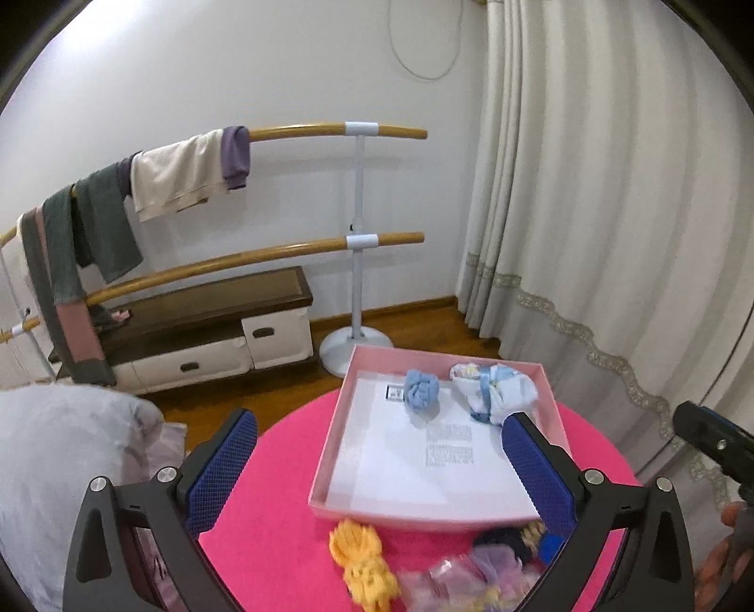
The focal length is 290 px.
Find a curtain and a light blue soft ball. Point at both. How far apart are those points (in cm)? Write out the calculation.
Curtain: at (588, 212), depth ≈ 85.0 cm
Light blue soft ball: at (422, 390), depth ≈ 35.6 cm
Difference in the image plane ≈ 92.0 cm
Depth difference = 85.0 − 35.6 = 49.4 cm
Distance = √(difference in the image plane² + depth difference²) = √(92.0² + 49.4²) = 104.4 cm
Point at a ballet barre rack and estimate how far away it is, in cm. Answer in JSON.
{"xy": [360, 239], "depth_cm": 113.1}
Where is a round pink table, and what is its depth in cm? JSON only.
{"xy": [274, 532], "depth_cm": 22.1}
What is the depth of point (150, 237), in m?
1.037
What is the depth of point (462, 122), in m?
1.291
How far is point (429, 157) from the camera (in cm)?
137.0
